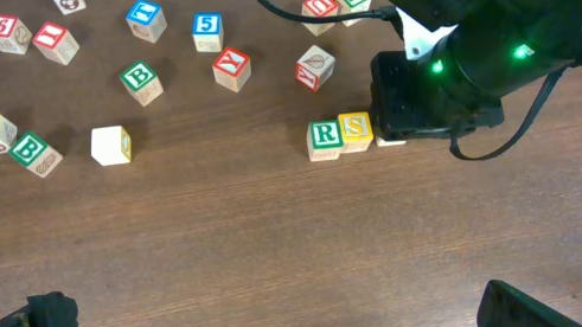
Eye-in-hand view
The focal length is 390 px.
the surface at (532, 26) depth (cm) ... 20.4
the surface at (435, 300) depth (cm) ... 36.0
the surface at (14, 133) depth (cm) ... 39.5
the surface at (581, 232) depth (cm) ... 39.0
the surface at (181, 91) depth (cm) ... 42.8
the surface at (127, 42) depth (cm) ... 45.0
